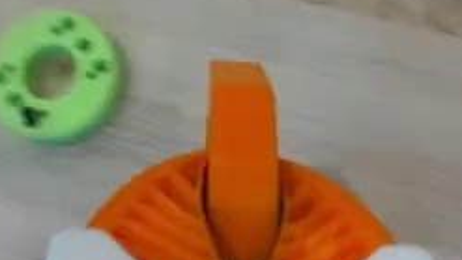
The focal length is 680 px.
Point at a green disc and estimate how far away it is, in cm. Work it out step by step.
Position in the image: (57, 38)
Opposite edges: (38, 138), (70, 11)
Apparent size = √((70 - 38)² + (138 - 11)²) = 131 px
True size ≈ 8.8 cm
Depth = focal length · true size / apparent size = 680 · 8.8 / 131 = 45.7 cm
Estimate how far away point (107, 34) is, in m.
0.47
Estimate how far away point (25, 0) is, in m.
0.48
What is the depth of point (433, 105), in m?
0.43
